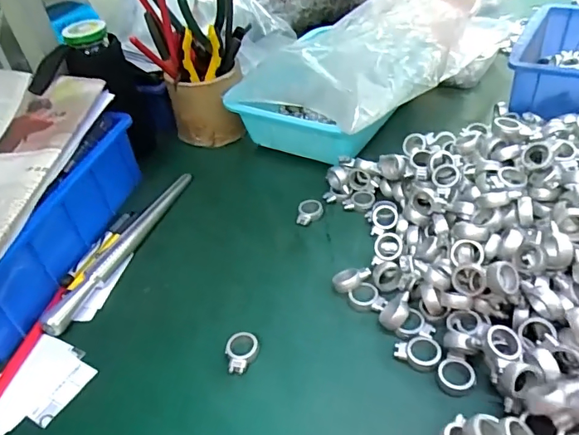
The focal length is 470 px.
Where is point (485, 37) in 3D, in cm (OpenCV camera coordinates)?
(28.6, -26.2, 69.3)

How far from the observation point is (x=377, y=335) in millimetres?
386

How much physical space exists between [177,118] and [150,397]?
0.37 meters

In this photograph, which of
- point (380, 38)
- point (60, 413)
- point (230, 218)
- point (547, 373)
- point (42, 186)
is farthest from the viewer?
point (380, 38)

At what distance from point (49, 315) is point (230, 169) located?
0.27 metres

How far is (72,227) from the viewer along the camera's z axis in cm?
46.9

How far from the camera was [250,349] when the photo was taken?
1.264ft

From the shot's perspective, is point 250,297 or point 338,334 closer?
point 338,334

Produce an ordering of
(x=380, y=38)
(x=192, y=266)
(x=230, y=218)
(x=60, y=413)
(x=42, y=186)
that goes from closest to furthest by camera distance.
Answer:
1. (x=60, y=413)
2. (x=42, y=186)
3. (x=192, y=266)
4. (x=230, y=218)
5. (x=380, y=38)

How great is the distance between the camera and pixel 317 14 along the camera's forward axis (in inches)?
33.13

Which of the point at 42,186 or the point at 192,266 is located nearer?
the point at 42,186

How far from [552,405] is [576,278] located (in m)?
0.11

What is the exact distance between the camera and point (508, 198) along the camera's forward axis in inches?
15.71

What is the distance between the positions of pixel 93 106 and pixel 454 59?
44.6cm

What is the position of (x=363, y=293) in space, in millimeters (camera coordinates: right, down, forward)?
(64, 66, 411)

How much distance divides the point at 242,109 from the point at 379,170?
0.18 meters

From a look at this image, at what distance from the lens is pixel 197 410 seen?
0.36m

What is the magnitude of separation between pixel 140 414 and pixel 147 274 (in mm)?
145

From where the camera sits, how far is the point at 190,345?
0.40 m

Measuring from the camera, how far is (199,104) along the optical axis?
1.933ft

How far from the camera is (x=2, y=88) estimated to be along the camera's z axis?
0.51 m

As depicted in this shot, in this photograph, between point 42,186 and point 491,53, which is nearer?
point 42,186

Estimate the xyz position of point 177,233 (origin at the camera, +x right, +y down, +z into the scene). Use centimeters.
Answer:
(-12.0, 1.7, 50.7)
